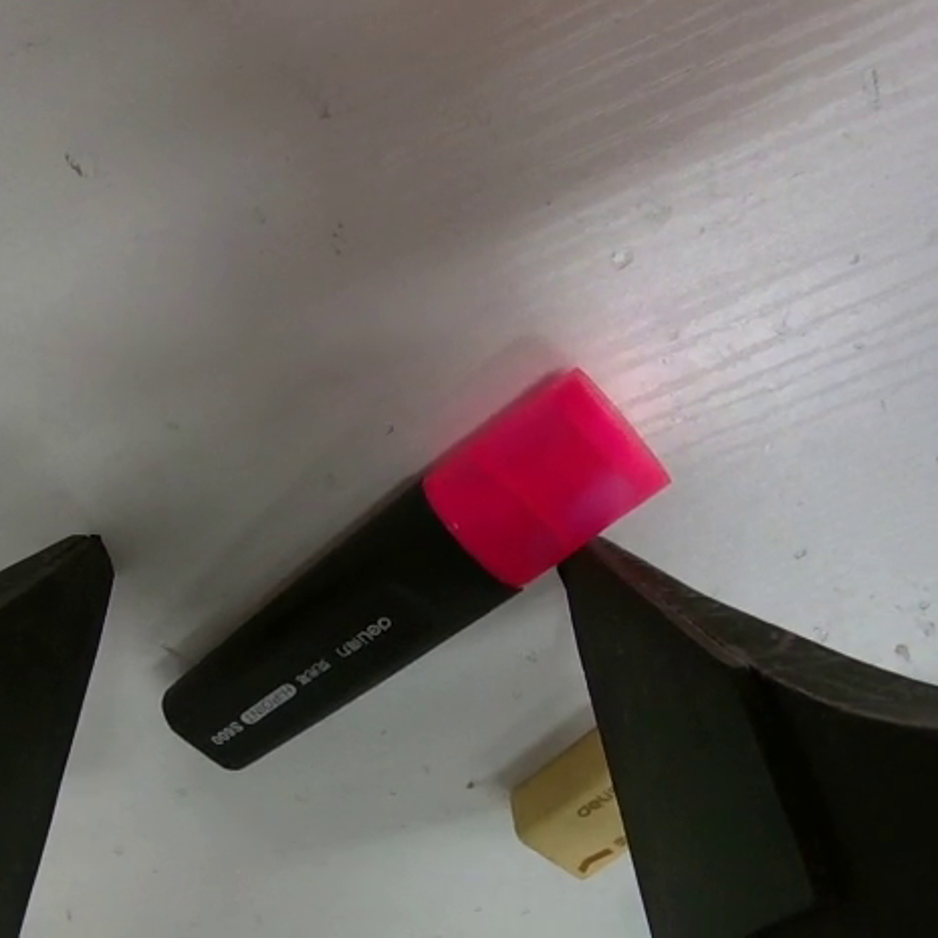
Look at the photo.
The straight-line distance between the gripper tips and the small tan eraser seen at <565, 807> is 7 cm.
Right now, the pink-capped highlighter seen at <555, 469> is 5 cm from the gripper tips.
